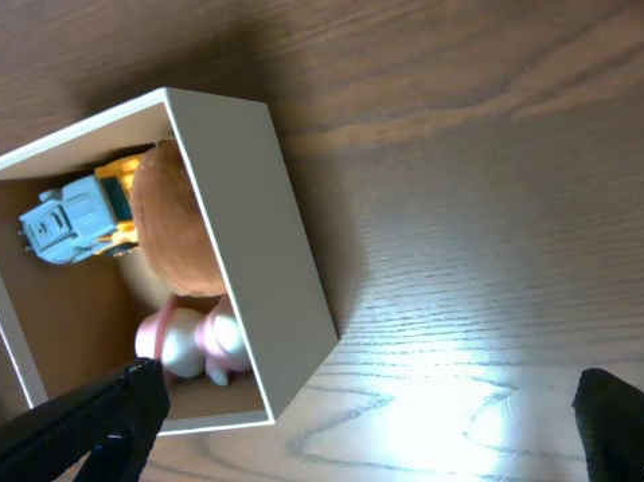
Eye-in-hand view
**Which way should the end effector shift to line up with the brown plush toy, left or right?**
Left

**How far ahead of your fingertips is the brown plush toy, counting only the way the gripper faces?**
Approx. 163 mm

